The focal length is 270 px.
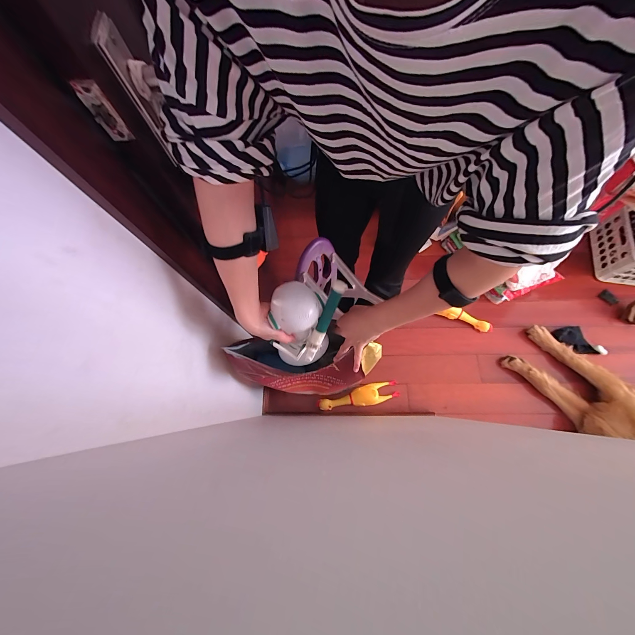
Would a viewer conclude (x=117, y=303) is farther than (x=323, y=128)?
Yes

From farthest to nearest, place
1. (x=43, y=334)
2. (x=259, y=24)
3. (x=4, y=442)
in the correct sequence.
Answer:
1. (x=43, y=334)
2. (x=4, y=442)
3. (x=259, y=24)

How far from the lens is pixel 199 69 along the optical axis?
22.5cm

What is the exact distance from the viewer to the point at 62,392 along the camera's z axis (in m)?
0.271

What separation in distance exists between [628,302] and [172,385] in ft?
5.922

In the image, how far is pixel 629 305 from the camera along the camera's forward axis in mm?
1200

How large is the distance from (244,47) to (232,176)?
0.342 feet

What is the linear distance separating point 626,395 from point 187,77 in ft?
5.189

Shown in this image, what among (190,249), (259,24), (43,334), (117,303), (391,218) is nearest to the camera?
(259,24)

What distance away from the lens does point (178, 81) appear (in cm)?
23.1

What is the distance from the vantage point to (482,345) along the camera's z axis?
4.087ft

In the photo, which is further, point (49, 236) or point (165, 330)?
point (165, 330)

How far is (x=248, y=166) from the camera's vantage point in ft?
0.962

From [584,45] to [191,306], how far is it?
554mm

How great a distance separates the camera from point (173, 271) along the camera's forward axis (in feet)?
1.518

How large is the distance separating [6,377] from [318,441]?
63.8cm

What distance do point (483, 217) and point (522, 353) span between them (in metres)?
1.173

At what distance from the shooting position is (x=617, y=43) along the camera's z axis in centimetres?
14.1

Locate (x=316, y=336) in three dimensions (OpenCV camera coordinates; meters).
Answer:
(-0.003, 0.037, 0.527)

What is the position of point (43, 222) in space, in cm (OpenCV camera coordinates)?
(-26.1, -9.0, 26.0)

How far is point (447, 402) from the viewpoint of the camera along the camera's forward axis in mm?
1151

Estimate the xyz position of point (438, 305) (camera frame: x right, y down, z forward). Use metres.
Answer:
(0.170, -0.017, 0.383)

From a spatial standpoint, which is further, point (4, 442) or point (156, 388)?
point (156, 388)
